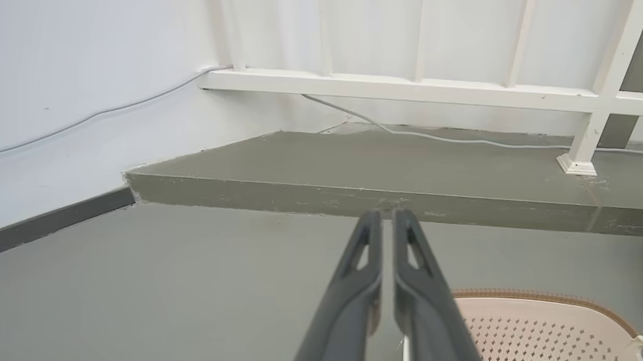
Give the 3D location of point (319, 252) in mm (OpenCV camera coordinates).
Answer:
(-3, 142, 753)

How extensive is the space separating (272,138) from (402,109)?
1.221ft

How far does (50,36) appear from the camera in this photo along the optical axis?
709 millimetres

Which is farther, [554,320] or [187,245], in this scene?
[187,245]

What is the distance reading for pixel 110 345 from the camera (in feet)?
2.014

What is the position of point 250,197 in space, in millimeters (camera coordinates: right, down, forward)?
(-151, 38, 862)

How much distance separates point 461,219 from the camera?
0.785 meters

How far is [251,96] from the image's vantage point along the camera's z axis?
958mm

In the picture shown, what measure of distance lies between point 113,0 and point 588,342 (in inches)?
36.90

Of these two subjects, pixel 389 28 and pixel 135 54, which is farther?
pixel 389 28

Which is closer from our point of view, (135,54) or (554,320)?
(554,320)

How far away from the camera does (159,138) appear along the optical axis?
2.929 ft

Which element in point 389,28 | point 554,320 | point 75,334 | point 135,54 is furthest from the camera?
point 389,28

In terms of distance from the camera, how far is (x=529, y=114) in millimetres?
1003

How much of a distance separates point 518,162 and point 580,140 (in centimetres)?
14.1

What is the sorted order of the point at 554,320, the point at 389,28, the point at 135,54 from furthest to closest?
1. the point at 389,28
2. the point at 135,54
3. the point at 554,320

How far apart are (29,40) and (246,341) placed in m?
0.618

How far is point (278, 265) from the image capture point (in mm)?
732

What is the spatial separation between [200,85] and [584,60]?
37.18 inches

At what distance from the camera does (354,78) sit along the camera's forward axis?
823 millimetres

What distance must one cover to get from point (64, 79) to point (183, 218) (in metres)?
0.334

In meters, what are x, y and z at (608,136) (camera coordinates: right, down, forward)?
(0.774, -0.124, 0.935)

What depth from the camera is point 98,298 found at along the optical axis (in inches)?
27.30
